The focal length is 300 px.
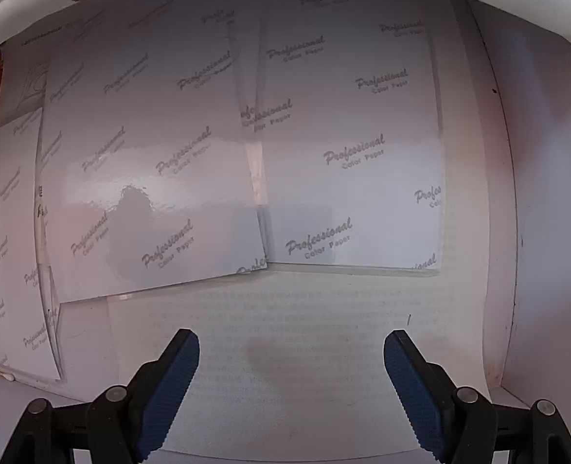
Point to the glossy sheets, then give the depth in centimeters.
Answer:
(341,131), 16.2 centimeters

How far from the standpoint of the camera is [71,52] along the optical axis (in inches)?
6.54

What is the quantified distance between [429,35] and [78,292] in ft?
0.96

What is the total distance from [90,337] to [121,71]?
17.8 centimetres

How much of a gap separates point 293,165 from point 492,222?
130 mm

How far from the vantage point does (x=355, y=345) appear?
158 millimetres

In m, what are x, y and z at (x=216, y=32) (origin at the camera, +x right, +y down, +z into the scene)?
(-0.045, -0.130, 0.165)

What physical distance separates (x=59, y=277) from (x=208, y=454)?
0.15 metres

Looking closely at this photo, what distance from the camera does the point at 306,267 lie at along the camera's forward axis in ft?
0.53

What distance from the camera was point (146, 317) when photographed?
16.0 centimetres

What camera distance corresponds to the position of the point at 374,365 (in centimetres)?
15.7

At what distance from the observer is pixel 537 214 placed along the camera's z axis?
5.61 inches

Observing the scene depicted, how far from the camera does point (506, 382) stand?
0.15 metres

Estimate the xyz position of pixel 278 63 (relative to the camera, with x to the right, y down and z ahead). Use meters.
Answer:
(-0.004, -0.101, 0.164)

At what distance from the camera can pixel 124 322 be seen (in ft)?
0.53
